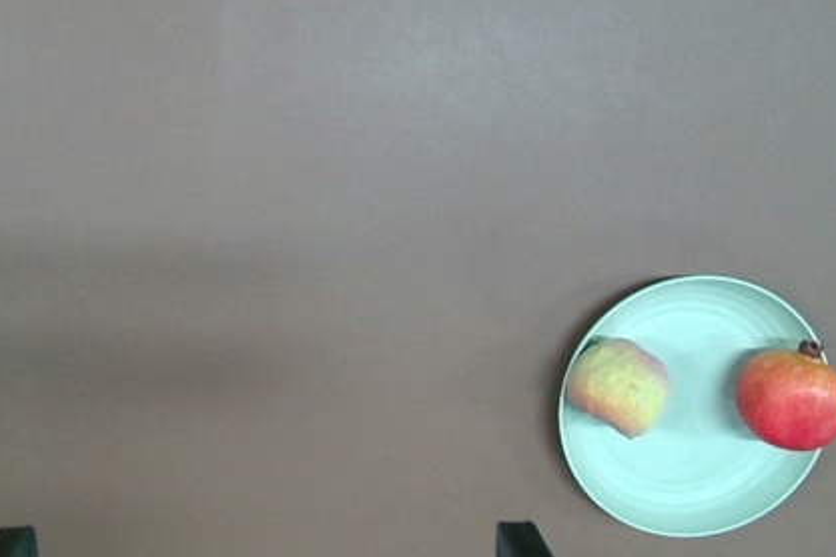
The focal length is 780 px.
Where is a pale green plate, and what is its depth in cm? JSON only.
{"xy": [696, 477], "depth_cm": 65.5}
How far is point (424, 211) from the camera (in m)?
0.633
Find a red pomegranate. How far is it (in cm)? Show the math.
Location: (794, 399)
Edges: (779, 445), (809, 355)
Apparent size = √((809 - 779)² + (445 - 355)²) = 95 px
Physical size ≈ 7.2 cm
Distance from the camera = focal length · physical size / apparent size = 780 · 7.2 / 95 = 59.1 cm
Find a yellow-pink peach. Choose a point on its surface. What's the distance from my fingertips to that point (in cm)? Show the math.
Where the fingertips would meet: pixel (268, 537), depth ≈ 16.4 cm
Yellow-pink peach: pixel (616, 387), depth ≈ 58.2 cm
Forward = object depth - fingertip depth = 58.2 - 16.4 = 41.8 cm
Right of the fingertips ≈ 23.4 cm
Down from the fingertips ≈ 4.0 cm
Total distance = √(forward² + right² + down²) = √(41.8² + 23.4² + 4.0²) = 48.1 cm
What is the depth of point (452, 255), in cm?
63.8
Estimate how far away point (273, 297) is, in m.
0.645
